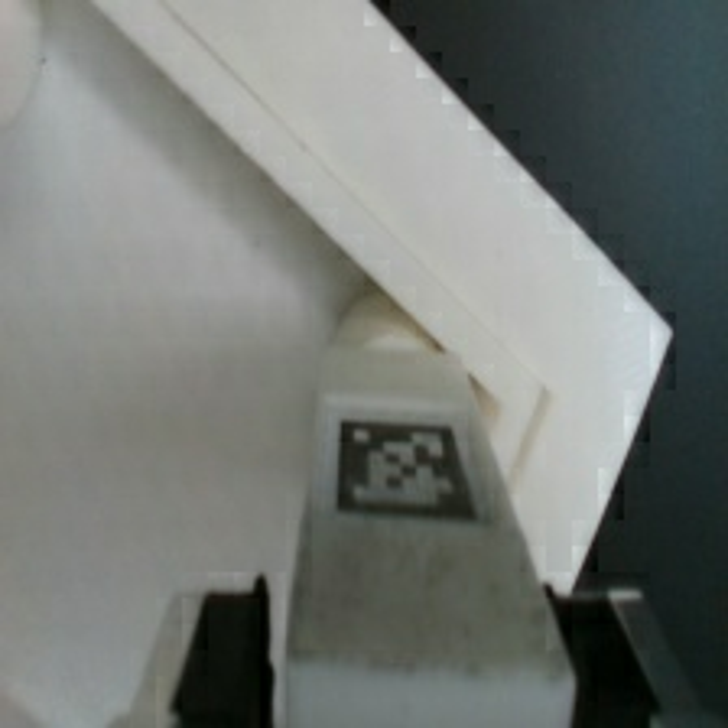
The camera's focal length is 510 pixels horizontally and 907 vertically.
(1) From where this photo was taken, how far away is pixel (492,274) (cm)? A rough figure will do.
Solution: 11 centimeters, roughly.
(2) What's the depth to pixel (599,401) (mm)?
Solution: The camera is 118 millimeters from pixel (599,401).
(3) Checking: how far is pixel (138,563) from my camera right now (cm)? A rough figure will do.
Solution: 15 centimeters or so.
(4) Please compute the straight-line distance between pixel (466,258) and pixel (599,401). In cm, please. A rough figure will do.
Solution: I get 4 centimeters.
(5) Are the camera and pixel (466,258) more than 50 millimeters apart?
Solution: yes
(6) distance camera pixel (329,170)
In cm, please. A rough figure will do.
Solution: That's 11 centimeters.
